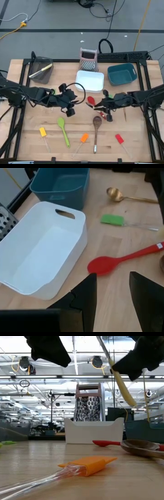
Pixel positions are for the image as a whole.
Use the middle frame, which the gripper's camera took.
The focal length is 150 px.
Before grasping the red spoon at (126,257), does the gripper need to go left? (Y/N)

N

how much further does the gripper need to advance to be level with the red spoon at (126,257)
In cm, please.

20.5 cm.

